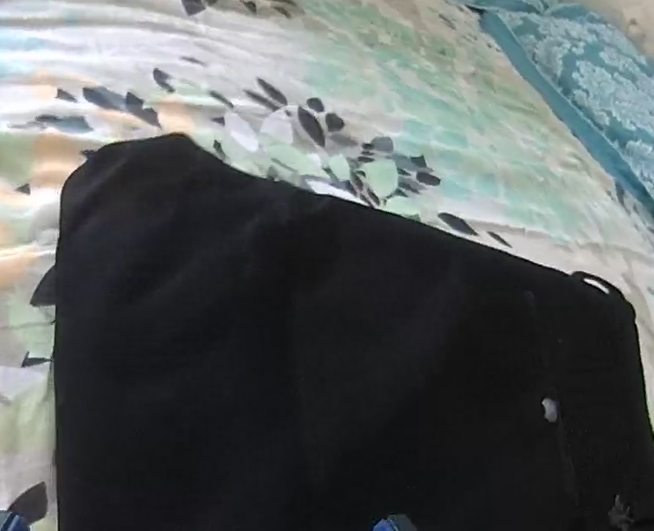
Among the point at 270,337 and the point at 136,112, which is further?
the point at 136,112

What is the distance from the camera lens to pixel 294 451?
6.81 inches

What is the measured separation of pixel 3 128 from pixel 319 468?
0.260 m

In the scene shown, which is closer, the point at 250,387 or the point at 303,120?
the point at 250,387

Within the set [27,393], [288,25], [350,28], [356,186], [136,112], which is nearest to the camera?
[27,393]

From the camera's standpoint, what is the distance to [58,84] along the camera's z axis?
321 mm

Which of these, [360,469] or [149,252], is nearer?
[360,469]

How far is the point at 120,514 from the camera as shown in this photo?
0.137 meters

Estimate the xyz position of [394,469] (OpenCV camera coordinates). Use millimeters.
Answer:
(27, 73, 186)

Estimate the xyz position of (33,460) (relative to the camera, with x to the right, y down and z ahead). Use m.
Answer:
(-0.106, 0.070, 0.164)

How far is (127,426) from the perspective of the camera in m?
0.156

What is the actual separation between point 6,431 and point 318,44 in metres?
0.504

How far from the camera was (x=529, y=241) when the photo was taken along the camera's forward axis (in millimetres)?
458

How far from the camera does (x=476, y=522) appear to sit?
0.189 m

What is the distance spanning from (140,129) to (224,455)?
9.24 inches

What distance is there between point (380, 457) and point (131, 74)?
0.317 metres

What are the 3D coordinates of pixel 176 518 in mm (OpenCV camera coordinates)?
(-44, 76, 143)

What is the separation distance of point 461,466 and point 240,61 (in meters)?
0.373

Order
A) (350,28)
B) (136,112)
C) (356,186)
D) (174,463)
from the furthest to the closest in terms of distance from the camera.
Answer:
(350,28)
(356,186)
(136,112)
(174,463)

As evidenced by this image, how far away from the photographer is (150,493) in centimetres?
14.4

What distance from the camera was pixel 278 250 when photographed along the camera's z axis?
0.722ft

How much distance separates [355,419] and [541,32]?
3.289ft

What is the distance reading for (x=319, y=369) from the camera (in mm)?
197
